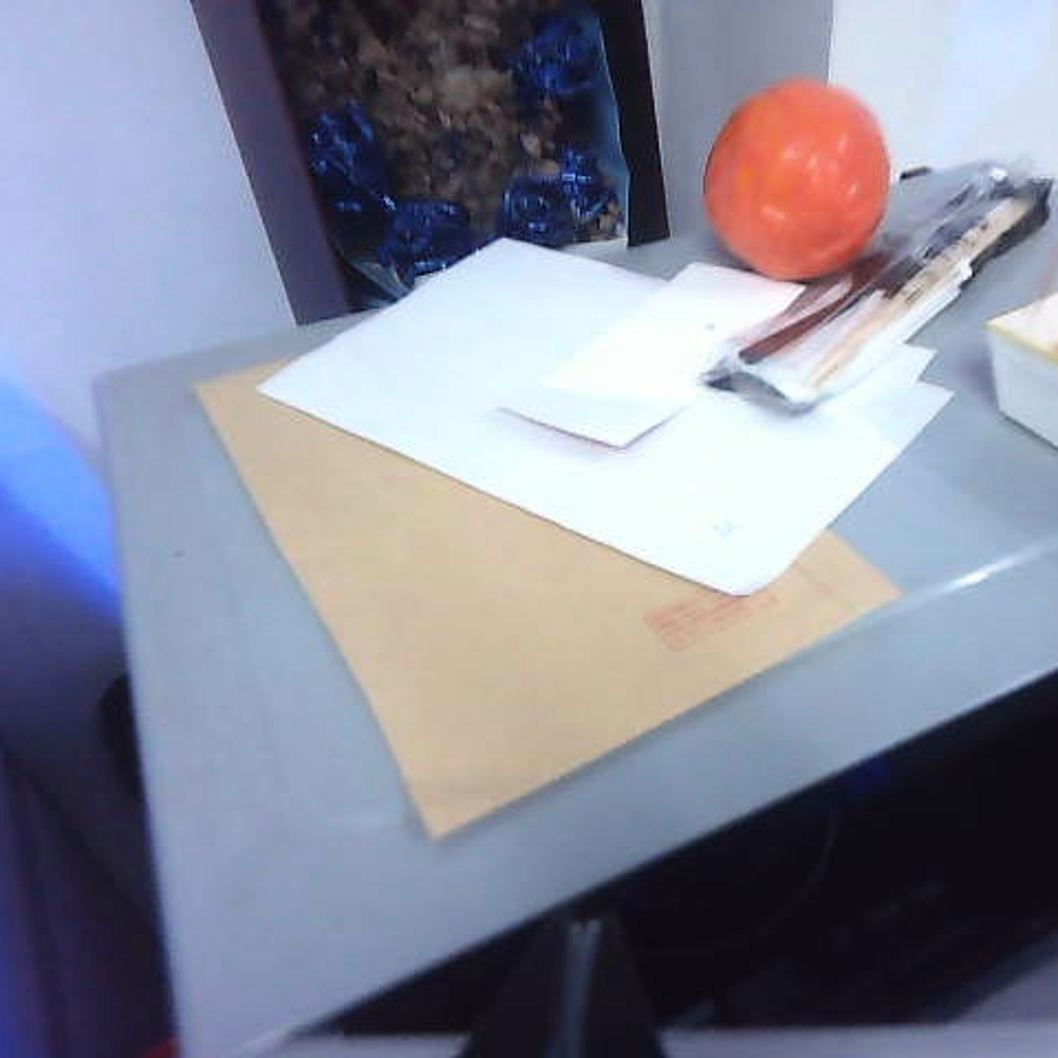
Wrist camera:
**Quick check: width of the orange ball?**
Around 7.2 cm.

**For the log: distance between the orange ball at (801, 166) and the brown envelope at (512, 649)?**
Around 22.6 cm.

